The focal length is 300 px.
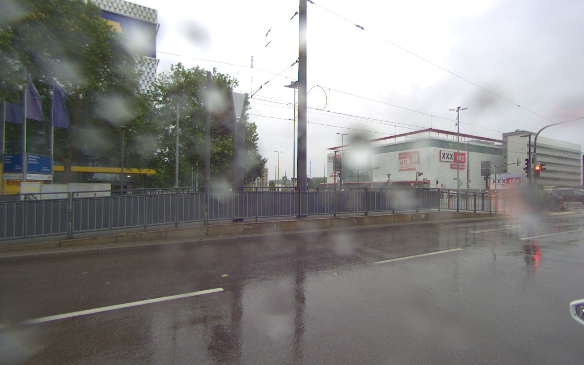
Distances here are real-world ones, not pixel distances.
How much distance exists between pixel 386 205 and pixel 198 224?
23.0 ft

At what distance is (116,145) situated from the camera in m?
36.0

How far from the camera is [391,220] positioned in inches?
436

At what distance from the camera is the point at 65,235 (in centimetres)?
627

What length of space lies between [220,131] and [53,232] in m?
4.98

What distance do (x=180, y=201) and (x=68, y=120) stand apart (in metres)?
36.3

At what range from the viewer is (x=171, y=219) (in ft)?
24.2

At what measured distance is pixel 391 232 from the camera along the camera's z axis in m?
11.2

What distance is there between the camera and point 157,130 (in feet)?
106

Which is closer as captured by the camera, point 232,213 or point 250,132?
point 232,213

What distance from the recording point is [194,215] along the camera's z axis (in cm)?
766

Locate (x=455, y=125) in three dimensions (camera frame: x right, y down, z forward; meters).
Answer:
(26.24, -9.18, 48.62)

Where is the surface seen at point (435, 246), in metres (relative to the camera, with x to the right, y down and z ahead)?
(6.00, 2.50, 12.71)

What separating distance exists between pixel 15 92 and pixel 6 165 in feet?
20.5

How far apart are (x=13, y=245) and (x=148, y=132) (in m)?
28.4

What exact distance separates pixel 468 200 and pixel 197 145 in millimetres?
28692

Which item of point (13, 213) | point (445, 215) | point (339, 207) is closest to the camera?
point (13, 213)

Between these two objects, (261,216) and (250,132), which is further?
(250,132)

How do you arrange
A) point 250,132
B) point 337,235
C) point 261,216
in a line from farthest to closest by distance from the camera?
point 250,132 → point 337,235 → point 261,216

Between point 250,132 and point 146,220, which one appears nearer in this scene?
point 146,220

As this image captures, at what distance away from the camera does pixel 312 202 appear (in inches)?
378

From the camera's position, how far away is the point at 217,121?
370 inches

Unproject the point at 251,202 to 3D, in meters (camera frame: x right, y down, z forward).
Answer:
(-1.22, 0.47, 8.46)
